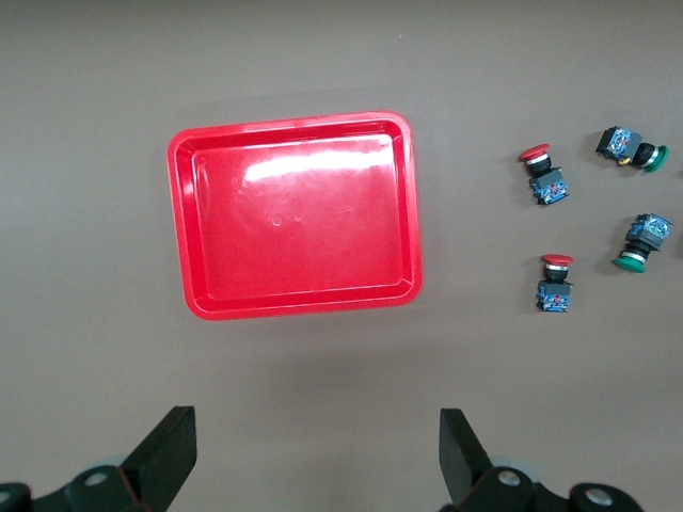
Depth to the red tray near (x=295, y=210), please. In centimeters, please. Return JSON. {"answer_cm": 58.7}
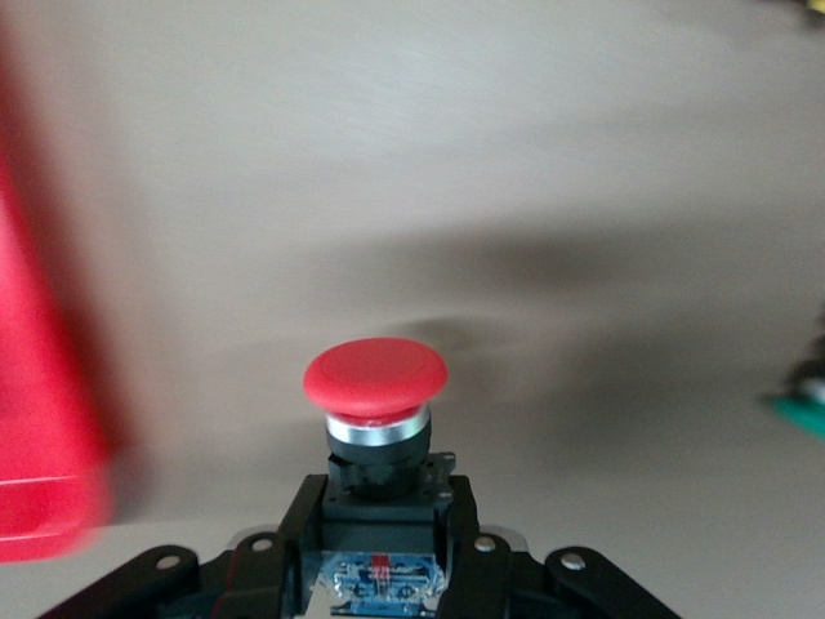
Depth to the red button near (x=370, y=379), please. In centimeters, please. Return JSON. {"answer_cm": 12.8}
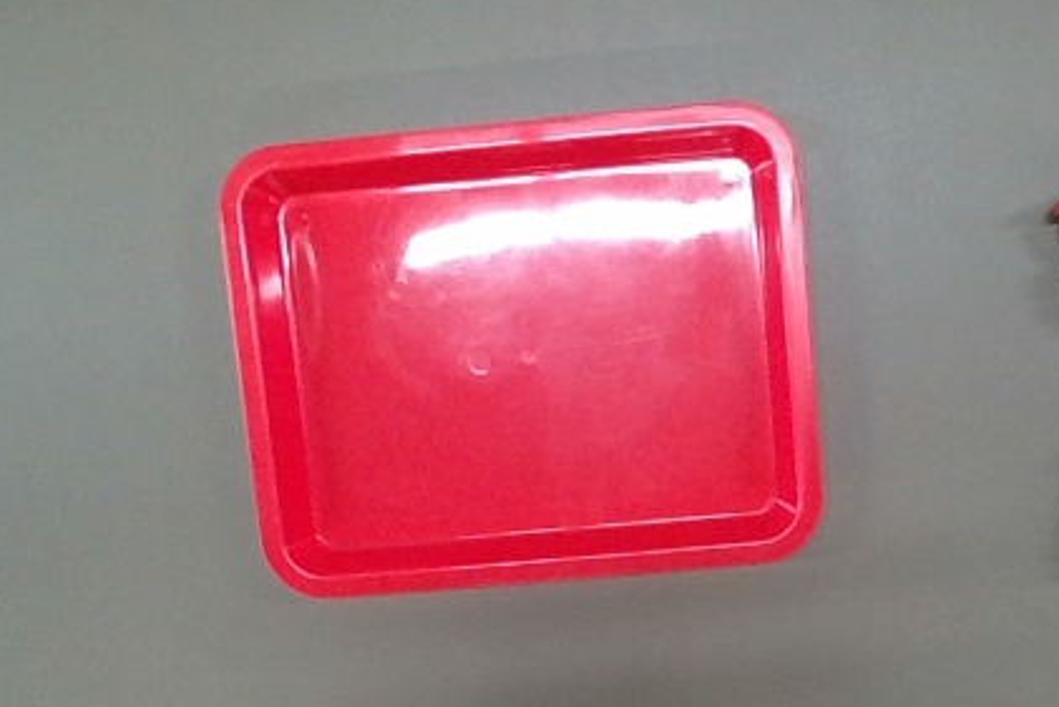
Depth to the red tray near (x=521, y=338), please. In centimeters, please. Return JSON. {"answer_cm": 58.7}
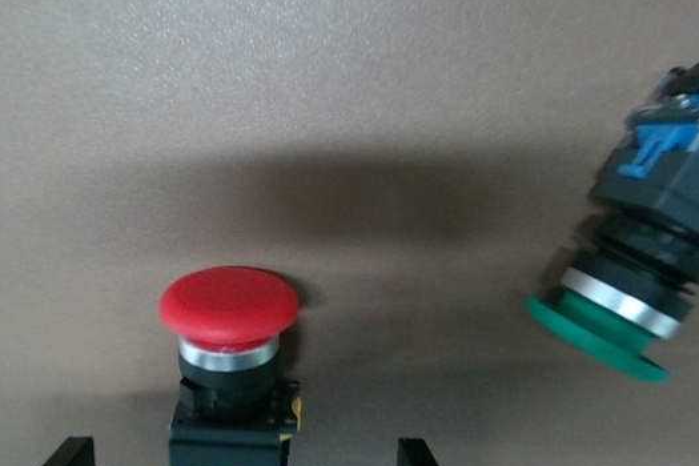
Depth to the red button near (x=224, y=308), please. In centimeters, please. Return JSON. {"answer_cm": 13.3}
